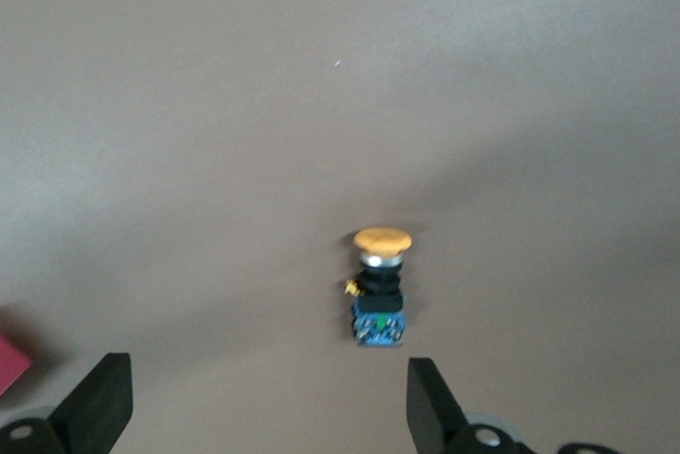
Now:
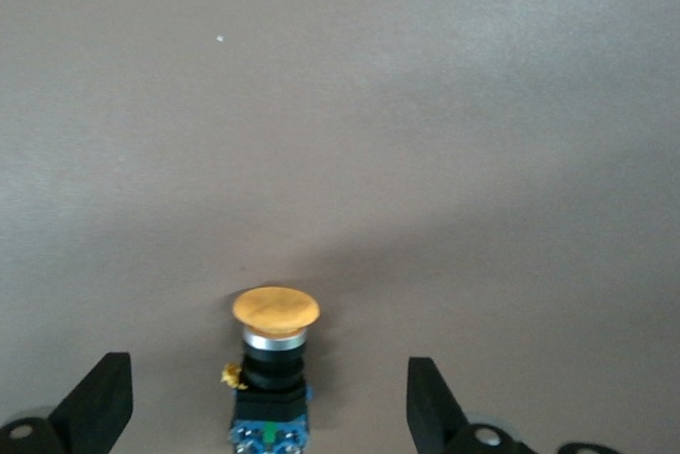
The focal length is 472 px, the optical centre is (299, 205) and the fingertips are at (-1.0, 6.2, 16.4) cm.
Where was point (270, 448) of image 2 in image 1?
[381, 333]
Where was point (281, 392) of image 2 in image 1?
[388, 294]
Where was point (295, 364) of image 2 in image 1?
[395, 276]
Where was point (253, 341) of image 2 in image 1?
[369, 261]
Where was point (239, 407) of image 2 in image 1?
[360, 305]
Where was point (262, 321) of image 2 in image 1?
[377, 246]
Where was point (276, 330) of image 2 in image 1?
[386, 252]
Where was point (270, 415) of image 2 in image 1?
[382, 309]
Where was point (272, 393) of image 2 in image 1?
[382, 295]
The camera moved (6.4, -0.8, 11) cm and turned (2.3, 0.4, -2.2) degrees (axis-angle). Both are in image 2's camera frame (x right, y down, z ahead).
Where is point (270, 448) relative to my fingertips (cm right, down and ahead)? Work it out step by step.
In image 1: (381, 333)
Lens distortion: small
Without the rotation = (381, 333) rotated by (-2.3, -0.4, 2.2) degrees = (373, 356)
Shift in x = 373 - 270 = 103 px
Pixels from centre = 373 - 299 = 74 px
Depth = (focal length · move right - pixels from centre · move ahead) / shift = (472 · 6.4 - 74 · 11) / 103 = (3020.8 - 814) / 103 = 2206.8 / 103 = 21.4 cm
Right of the camera = (x - centre x) · depth / focal length = (270 - 299) · 21.4 / 472 = -1.3 cm
Down from the camera = (y - centre y) · depth / focal length = (448 - 205) · 21.4 / 472 = 11.0 cm
From the fingertips = (right, down, depth) - fingertips = (-1.3, 11.0, 21.4) - (-1.0, 6.2, 16.4) = (-0.3, 4.8, 5.0) cm
Between the fingers? no
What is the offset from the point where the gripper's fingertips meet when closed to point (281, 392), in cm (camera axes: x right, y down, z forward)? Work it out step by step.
In image 1: (388, 294)
Lens distortion: small
Without the rotation = (388, 294) rotated by (-2.3, -0.4, 2.2) degrees = (381, 317)
Shift in x = 381 - 281 = 100 px
Pixels from centre = 381 - 299 = 82 px
Depth = (focal length · move right - pixels from centre · move ahead) / shift = (472 · 6.4 - 82 · 11) / 100 = (3020.8 - 902) / 100 = 2118.8 / 100 = 21.2 cm
Right of the camera = (x - centre x) · depth / focal length = (281 - 299) · 21.2 / 472 = -0.8 cm
Down from the camera = (y - centre y) · depth / focal length = (392 - 205) · 21.2 / 472 = 8.4 cm
From the fingertips = (right, down, depth) - fingertips = (-0.8, 8.4, 21.2) - (-1.0, 6.2, 16.4) = (0.2, 2.2, 4.8) cm
Between the fingers? no
